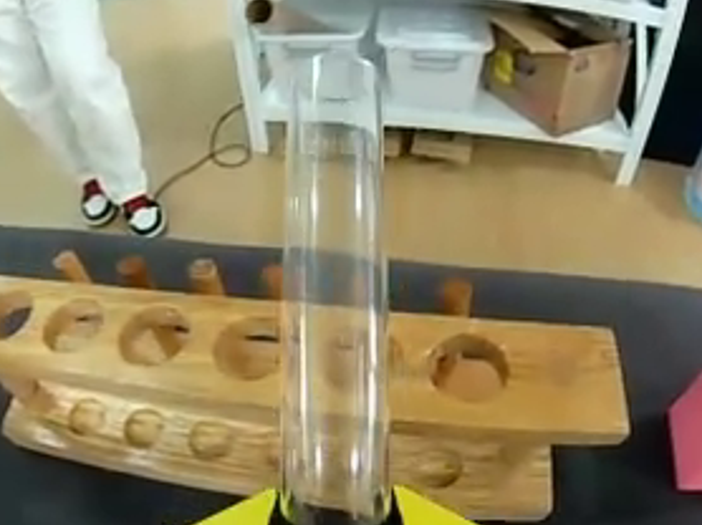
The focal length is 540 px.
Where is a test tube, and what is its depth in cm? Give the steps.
Position in the image: (337, 268)
Edges: (284, 477), (387, 477)
Span in the image = 387 − 284 = 103 px
Real span ≈ 2.1 cm
Depth = focal length × real span ÷ span in the image = 540 × 2.1 ÷ 103 = 11.0 cm
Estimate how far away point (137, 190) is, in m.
1.359
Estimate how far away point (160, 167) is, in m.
1.620
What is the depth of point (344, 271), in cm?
10.7
